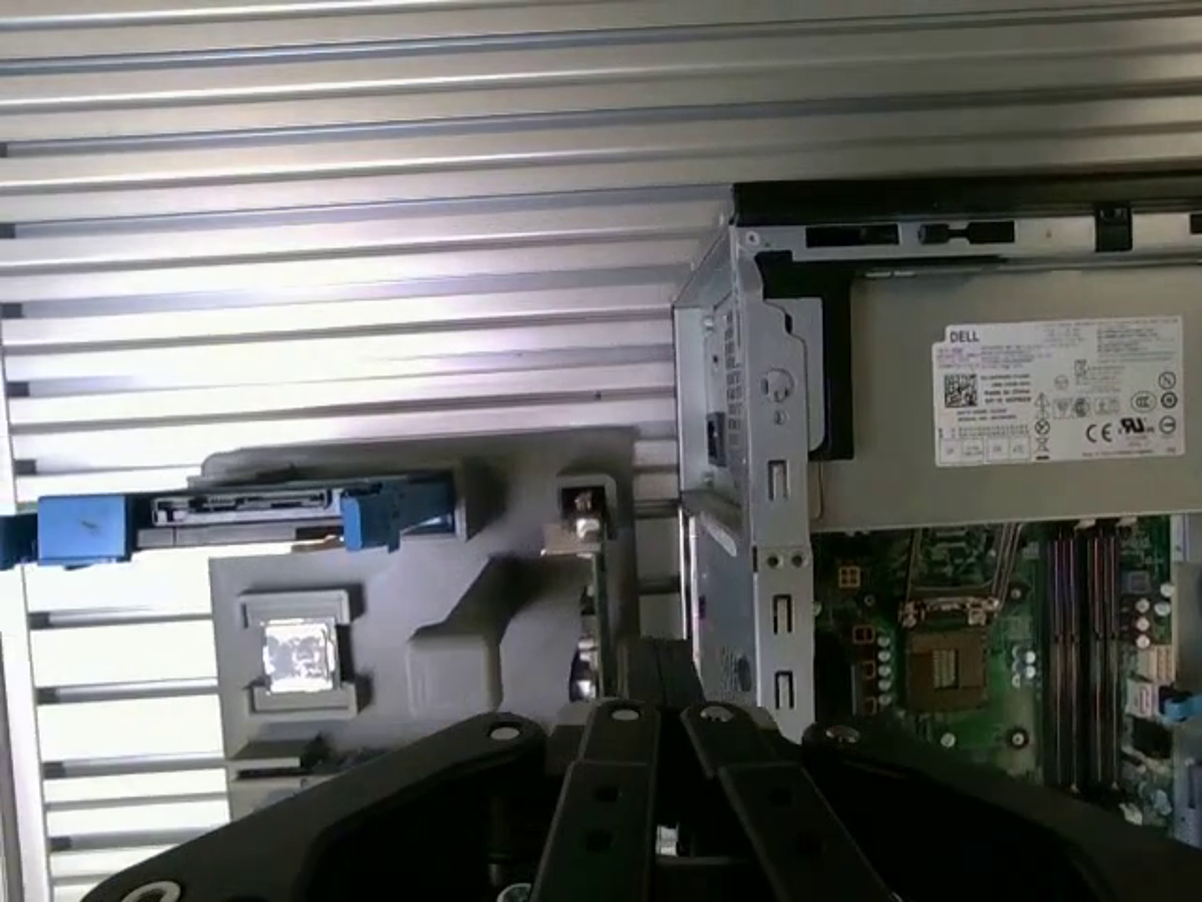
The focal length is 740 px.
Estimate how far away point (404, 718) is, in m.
0.375
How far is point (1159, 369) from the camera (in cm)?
22.4
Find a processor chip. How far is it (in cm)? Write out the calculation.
Pixel: (297, 647)
Edge pixels: (263, 655), (337, 655)
Size in pixels = 337 - 263 = 74 px
Actual size: about 3.6 cm
Distance = focal length * actual size / size in pixels = 740 * 3.6 / 74 = 36.0 cm
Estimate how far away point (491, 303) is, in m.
0.374
